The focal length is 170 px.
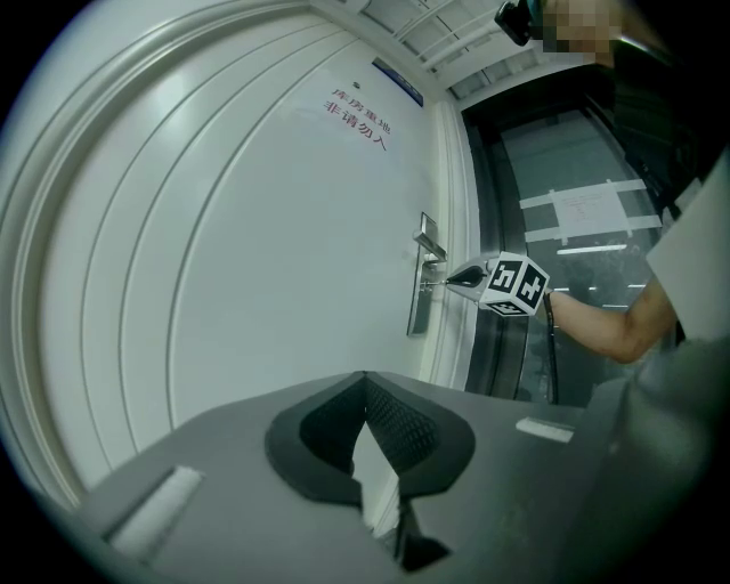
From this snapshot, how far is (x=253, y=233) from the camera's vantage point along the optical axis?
0.217 meters

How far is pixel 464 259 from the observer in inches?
18.97

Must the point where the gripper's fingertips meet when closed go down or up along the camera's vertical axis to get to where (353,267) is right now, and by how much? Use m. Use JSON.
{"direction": "up", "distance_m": 0.091}

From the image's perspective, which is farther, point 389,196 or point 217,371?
point 389,196

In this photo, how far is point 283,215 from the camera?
0.242 meters

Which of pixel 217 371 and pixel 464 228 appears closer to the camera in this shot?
pixel 217 371

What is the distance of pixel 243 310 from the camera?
20.9cm

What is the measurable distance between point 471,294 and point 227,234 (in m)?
0.409

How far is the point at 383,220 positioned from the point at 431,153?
0.414 m

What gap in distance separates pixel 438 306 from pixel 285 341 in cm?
37.2

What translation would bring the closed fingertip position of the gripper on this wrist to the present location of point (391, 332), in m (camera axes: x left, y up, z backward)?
(-0.044, -0.043, -0.255)

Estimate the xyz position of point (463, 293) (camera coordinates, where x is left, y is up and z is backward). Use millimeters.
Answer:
(-187, -11, -310)

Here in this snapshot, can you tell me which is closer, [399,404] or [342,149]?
[399,404]

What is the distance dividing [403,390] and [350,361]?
0.245m

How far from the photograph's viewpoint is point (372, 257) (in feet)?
1.115

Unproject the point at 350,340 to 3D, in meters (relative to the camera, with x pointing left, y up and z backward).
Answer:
(0.031, -0.096, -0.307)

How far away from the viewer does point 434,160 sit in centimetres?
50.7

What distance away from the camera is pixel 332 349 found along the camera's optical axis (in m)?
0.285

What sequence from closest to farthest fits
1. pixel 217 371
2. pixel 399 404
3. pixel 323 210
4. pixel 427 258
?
1. pixel 399 404
2. pixel 217 371
3. pixel 323 210
4. pixel 427 258

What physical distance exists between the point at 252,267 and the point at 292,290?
67 millimetres

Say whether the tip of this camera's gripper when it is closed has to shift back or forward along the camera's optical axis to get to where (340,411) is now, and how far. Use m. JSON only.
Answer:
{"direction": "back", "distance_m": 0.031}

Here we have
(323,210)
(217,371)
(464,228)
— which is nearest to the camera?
(217,371)

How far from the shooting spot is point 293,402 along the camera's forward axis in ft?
0.220

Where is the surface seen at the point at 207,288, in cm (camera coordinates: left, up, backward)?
(21.4, 0.0, -18.1)

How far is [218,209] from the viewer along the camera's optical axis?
18.5cm

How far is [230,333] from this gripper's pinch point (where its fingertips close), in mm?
215

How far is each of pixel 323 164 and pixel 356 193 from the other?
0.084 metres
